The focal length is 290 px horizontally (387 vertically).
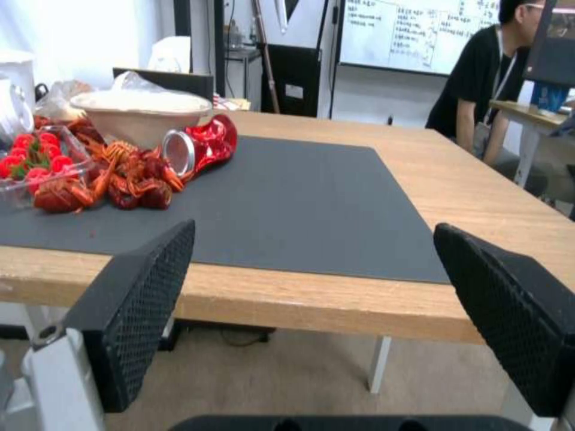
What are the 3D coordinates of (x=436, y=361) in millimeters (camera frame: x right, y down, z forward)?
(611, 450, 1196)

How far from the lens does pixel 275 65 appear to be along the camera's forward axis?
8.561 ft

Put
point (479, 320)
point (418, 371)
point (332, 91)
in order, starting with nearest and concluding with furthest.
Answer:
1. point (479, 320)
2. point (418, 371)
3. point (332, 91)

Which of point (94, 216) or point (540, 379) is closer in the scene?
point (540, 379)

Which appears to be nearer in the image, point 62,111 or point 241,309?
point 241,309

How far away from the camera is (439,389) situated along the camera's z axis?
109.4 cm

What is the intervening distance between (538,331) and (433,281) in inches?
7.82

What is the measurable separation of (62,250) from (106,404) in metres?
0.258

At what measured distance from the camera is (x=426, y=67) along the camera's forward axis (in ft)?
8.145

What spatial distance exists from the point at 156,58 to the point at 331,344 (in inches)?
39.49

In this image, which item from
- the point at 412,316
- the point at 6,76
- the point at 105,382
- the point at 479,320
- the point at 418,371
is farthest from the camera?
the point at 418,371

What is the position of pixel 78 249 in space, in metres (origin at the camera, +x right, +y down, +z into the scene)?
(-0.198, 0.023, 0.268)

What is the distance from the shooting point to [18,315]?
1073 millimetres

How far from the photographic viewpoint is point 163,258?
0.089 m

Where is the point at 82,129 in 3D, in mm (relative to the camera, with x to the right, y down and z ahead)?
(-341, -109, 472)

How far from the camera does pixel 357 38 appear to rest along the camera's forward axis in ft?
7.797

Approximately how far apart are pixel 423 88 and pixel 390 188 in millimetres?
2754

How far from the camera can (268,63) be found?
2540mm

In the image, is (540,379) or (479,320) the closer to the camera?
(540,379)

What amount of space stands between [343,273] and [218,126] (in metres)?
0.304

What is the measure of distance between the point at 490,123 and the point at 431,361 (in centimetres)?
103.0

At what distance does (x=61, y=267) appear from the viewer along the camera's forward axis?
0.249 m

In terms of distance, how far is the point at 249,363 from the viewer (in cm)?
111.2
